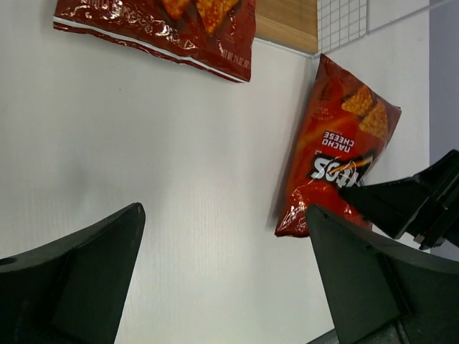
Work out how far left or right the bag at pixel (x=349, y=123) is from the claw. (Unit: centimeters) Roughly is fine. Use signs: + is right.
+14
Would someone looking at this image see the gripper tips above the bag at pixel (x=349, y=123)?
no
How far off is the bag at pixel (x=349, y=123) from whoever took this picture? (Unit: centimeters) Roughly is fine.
33
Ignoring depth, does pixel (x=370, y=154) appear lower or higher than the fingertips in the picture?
higher
